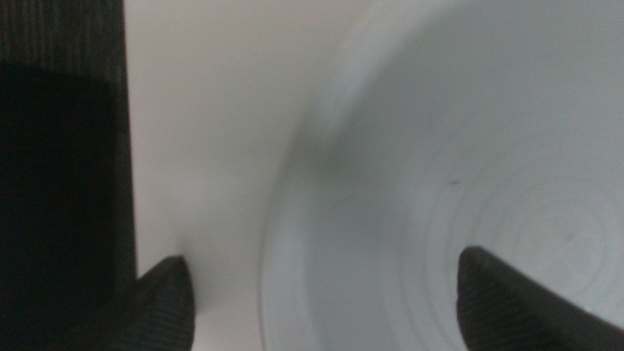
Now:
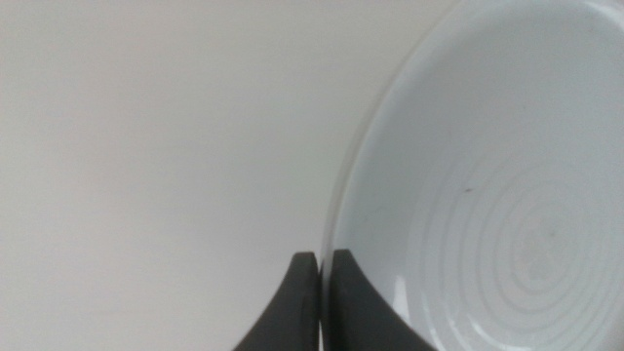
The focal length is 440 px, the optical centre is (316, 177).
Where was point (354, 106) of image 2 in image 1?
out of view
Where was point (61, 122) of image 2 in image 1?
out of view
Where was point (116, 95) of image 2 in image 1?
out of view
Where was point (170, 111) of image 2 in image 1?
out of view
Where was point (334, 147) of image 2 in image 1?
out of view
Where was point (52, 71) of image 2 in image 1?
out of view
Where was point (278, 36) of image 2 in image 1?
out of view
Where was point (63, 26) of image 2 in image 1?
out of view
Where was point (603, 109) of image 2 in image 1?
out of view
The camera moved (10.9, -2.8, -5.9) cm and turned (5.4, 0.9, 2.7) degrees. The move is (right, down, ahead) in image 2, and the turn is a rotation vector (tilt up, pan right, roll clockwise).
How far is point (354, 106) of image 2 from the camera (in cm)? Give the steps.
In image 1: out of view, so can't triangulate
Estimated depth ≈ 21.2 cm
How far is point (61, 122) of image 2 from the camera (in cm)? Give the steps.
In image 1: out of view, so can't triangulate
Estimated depth ≈ 18.9 cm
